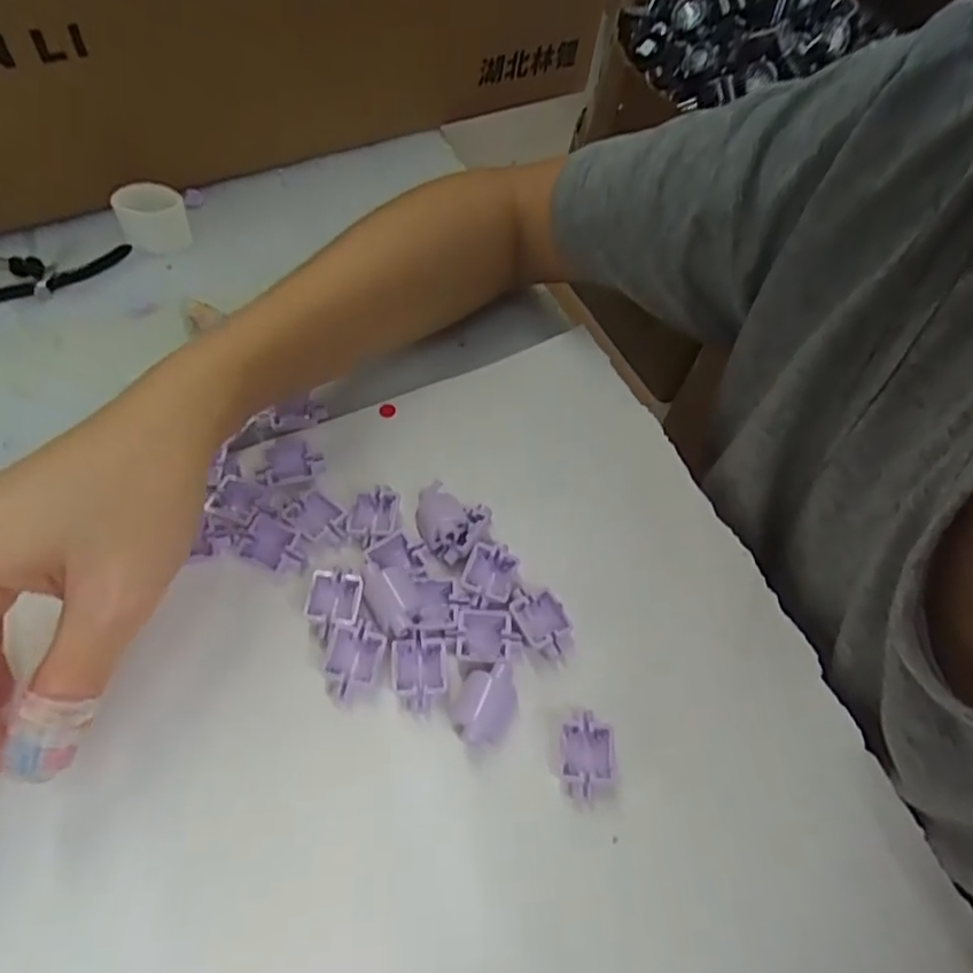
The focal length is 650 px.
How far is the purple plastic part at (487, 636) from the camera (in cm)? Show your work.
Edges: (455, 636), (520, 636)
Real span ≈ 2.5 cm
Span in pixels = 520 - 455 = 65 px
Depth = focal length × real span / span in pixels = 650 × 2.5 / 65 = 25.0 cm
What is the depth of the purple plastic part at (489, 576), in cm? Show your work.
Edges: (495, 542), (495, 602)
Real span ≈ 2.4 cm
Span in pixels = 602 - 542 = 60 px
Depth = focal length × real span / span in pixels = 650 × 2.4 / 60 = 26.0 cm
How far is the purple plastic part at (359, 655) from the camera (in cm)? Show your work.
Edges: (342, 622), (342, 700)
Real span ≈ 2.9 cm
Span in pixels = 700 - 622 = 78 px
Depth = focal length × real span / span in pixels = 650 × 2.9 / 78 = 24.2 cm
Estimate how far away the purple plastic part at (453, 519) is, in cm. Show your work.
Edges: (418, 500), (490, 539)
Real span ≈ 3.4 cm
Span in pixels = √((490 - 418)² + (539 - 500)²) = 82 px
Depth = focal length × real span / span in pixels = 650 × 3.4 / 82 = 27.0 cm
